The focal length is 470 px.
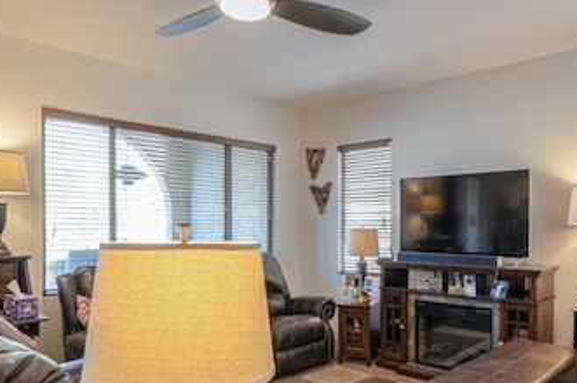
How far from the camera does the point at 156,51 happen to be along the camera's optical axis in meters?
4.24

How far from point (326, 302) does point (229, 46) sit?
2542 mm

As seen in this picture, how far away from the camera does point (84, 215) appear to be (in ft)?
14.6

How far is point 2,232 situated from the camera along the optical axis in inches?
153

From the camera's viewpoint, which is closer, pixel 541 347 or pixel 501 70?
pixel 541 347

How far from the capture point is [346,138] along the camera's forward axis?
5.51 m

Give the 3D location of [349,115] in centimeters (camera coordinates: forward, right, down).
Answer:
(550, 75, -87)

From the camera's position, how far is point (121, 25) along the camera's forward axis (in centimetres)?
371

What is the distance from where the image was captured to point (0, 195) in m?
3.99

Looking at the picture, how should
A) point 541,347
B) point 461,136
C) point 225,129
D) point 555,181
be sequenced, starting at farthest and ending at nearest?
1. point 225,129
2. point 461,136
3. point 555,181
4. point 541,347

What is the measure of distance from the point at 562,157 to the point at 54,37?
4198mm

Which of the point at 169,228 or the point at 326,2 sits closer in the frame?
the point at 326,2

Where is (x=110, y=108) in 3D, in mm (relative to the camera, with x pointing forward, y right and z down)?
(4565, -1565, -724)

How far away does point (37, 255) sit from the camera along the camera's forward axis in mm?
4104

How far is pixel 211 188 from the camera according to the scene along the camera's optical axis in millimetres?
5282

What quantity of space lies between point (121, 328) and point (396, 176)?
4.27 m

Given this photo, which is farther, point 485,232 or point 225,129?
point 225,129

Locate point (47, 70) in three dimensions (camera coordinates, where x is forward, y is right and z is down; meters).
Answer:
(4.21, -1.92, -0.96)

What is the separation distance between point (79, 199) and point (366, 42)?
2831 millimetres

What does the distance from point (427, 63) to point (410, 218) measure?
1.49 m

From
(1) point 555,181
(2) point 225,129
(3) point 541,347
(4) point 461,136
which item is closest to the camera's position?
(3) point 541,347

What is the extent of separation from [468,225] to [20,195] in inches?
149

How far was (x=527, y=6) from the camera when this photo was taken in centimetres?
301
